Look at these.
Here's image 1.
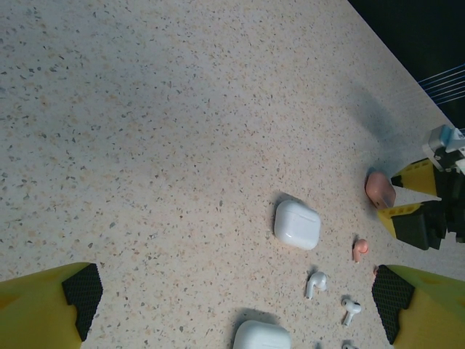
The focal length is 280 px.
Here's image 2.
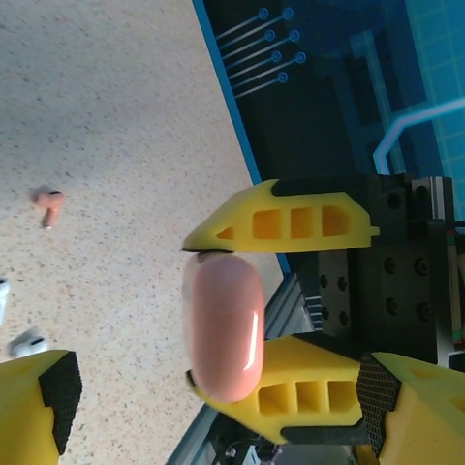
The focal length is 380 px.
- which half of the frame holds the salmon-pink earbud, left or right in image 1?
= right
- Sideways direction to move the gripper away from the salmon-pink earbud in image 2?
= right
